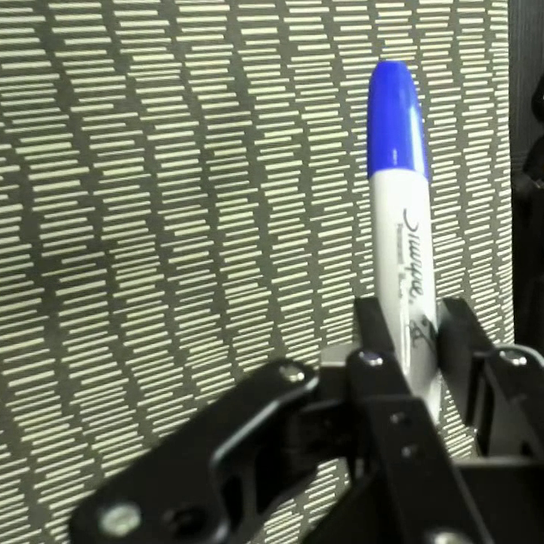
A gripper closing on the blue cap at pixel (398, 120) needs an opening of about 1.9 centimetres.
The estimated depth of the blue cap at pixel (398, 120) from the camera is 19.2 centimetres.
